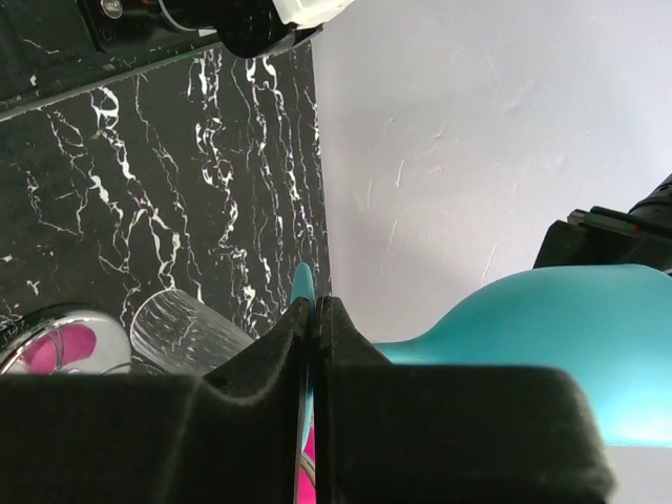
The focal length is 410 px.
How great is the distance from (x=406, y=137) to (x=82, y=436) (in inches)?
28.24

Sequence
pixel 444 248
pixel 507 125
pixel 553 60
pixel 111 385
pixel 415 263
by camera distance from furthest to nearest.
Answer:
pixel 415 263
pixel 444 248
pixel 507 125
pixel 553 60
pixel 111 385

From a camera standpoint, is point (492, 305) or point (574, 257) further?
point (574, 257)

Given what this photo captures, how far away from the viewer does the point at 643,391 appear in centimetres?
16.4

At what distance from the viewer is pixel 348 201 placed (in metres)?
0.830

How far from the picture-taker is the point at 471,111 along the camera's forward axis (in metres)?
0.631

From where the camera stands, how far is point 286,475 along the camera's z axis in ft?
0.230

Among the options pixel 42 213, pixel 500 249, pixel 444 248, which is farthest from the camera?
pixel 444 248

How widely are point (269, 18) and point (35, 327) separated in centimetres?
32.6

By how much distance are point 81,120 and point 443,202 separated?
564 millimetres

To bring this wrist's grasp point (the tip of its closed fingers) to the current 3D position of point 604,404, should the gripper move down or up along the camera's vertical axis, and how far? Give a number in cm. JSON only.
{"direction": "down", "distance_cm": 4.4}

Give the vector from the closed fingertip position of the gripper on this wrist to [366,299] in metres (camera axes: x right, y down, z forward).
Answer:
(0.079, 0.086, 0.821)

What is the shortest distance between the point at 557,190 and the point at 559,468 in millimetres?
702

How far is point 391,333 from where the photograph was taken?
100.1 centimetres

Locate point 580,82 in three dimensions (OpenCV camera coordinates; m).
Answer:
(0.327, -0.233, 0.548)

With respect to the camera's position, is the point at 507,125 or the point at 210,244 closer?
the point at 210,244

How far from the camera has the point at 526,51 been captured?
21.91 inches

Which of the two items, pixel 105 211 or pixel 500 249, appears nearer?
pixel 105 211

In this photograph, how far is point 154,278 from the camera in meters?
0.475

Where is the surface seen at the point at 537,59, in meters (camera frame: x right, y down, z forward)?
(0.272, -0.267, 0.556)

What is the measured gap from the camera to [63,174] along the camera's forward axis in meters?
0.355

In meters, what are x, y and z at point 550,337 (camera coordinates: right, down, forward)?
(0.088, 0.033, 0.168)

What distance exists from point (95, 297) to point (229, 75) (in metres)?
0.301

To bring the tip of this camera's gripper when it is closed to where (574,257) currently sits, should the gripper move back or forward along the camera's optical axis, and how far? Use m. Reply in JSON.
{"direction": "forward", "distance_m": 0.097}

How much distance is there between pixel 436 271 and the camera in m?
0.833

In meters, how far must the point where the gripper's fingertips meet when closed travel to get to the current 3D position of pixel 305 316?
0.032

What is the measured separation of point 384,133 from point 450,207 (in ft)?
0.575
